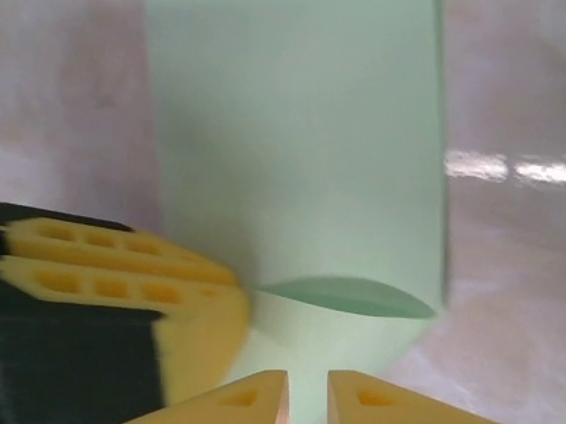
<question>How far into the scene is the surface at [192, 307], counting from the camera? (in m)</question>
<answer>Approximately 0.14 m.</answer>
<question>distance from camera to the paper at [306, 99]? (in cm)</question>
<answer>Looks like 14 cm.</answer>
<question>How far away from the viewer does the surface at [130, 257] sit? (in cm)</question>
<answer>Around 15 cm.</answer>
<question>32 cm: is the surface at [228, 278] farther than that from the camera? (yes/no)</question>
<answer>no</answer>
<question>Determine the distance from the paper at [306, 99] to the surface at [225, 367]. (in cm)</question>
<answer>That's roughly 7 cm.</answer>
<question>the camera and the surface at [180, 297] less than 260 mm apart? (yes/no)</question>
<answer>yes</answer>
